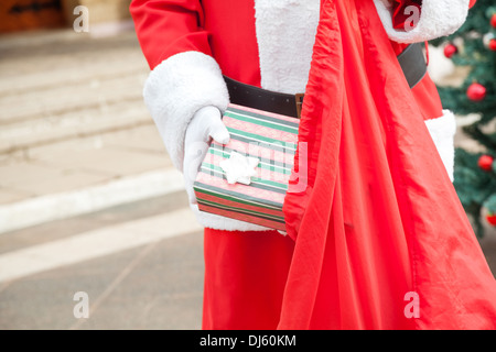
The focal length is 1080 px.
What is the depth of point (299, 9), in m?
1.929
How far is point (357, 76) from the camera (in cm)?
182.2
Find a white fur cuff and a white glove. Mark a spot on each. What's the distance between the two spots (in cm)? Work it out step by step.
White fur cuff: at (183, 96), depth ≈ 201.9 cm
White glove: at (201, 143), depth ≈ 196.3 cm
Gap in the image plane ≈ 9.7 cm
Depth gap = 201.9 - 196.3 = 5.6 cm
Distance = √(gap in the image plane² + depth gap²) = √(9.7² + 5.6²) = 11.2 cm
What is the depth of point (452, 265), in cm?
180.1
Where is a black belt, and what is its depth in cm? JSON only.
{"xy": [294, 102], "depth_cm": 196.7}
